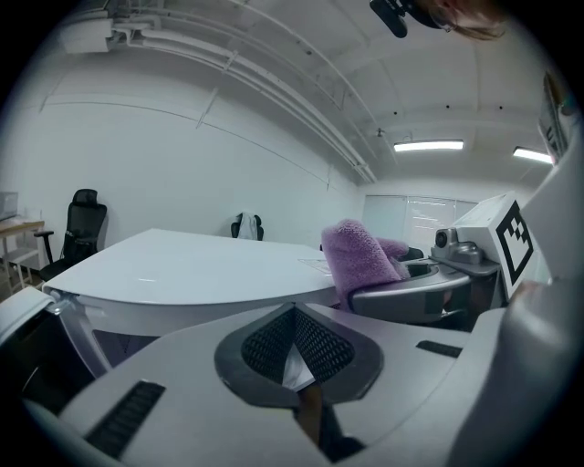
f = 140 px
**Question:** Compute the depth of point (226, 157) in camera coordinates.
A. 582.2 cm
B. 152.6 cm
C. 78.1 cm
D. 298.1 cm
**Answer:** B

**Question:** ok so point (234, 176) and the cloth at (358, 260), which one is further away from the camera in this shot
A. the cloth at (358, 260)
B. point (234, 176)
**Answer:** B

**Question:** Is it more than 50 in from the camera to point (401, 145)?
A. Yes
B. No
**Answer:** A

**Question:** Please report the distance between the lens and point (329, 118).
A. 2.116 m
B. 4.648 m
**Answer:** A

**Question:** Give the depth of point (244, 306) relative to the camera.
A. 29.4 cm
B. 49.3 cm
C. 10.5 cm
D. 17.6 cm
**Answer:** C

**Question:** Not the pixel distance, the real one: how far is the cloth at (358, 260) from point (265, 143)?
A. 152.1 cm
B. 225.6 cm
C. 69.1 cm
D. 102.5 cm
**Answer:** B

